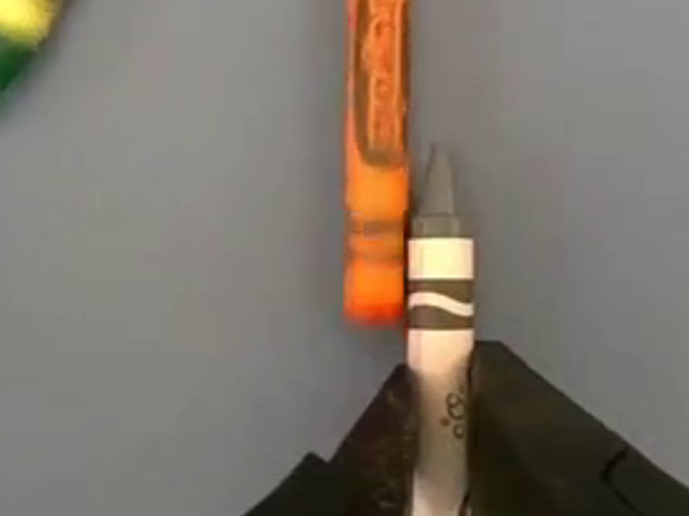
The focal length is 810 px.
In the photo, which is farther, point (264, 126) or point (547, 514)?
point (264, 126)

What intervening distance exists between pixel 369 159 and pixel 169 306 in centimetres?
3.5

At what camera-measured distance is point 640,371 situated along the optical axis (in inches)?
4.42

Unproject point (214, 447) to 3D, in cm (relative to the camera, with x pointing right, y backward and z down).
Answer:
(-1.8, -11.2, 2.6)

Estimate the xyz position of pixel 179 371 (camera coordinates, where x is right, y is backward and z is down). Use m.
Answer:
(-0.023, -0.112, 0.016)

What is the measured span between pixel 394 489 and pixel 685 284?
0.064 meters

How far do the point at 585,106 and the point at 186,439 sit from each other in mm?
72

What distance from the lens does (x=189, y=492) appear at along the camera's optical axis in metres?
0.111

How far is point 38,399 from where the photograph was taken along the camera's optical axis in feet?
0.366

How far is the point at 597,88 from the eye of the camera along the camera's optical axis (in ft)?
0.372

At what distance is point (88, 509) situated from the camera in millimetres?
111

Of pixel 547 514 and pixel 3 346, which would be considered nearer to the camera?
pixel 547 514

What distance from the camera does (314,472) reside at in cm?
7.1

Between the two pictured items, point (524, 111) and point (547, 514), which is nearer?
point (547, 514)

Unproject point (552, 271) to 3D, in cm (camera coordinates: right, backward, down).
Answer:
(2.9, -11.3, 0.2)

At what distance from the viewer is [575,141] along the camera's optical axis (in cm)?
11.3

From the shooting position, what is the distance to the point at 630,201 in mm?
113

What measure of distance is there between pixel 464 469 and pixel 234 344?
38mm

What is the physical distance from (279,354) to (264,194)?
2.2cm

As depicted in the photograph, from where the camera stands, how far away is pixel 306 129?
11.3 centimetres
